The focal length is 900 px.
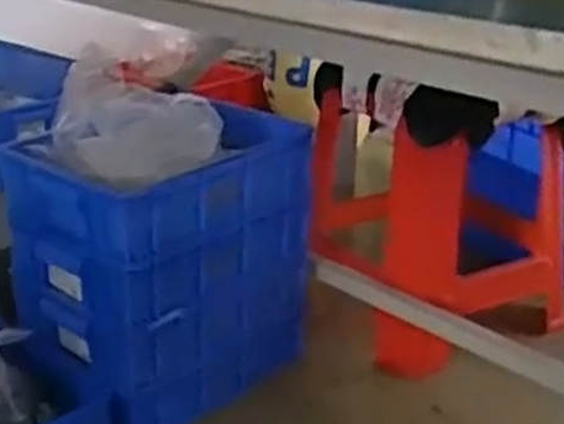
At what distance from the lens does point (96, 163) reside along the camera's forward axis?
4.632 feet

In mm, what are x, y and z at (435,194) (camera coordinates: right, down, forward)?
(239, -26, 1485)

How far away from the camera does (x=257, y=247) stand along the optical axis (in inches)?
58.77

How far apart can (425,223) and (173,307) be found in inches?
18.24

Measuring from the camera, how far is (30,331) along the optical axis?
138.8 centimetres

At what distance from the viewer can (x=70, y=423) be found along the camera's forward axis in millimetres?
1278

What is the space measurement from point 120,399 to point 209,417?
254 millimetres

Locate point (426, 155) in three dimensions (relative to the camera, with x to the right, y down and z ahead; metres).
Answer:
(0.220, -0.087, 1.452)

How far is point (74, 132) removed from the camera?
137.5 cm

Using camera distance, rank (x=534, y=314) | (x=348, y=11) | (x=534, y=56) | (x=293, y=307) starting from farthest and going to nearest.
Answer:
(x=534, y=314), (x=293, y=307), (x=348, y=11), (x=534, y=56)

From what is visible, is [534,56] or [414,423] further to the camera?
[414,423]

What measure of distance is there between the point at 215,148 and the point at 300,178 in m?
0.17

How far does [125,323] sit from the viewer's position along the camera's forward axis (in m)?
1.32

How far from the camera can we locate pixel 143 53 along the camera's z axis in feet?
9.02

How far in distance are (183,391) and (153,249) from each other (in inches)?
15.25

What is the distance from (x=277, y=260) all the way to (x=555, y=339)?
1.977 feet

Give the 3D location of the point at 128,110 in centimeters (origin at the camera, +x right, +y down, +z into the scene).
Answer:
(-23.3, -15.4, 135.9)

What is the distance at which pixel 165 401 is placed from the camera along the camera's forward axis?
1510 mm

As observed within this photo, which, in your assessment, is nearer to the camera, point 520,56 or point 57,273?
point 520,56

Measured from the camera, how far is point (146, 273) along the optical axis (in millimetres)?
1251

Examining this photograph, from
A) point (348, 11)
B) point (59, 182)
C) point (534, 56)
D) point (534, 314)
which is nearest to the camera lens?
point (534, 56)

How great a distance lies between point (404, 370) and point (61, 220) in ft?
2.15

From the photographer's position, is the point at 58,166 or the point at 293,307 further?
the point at 293,307
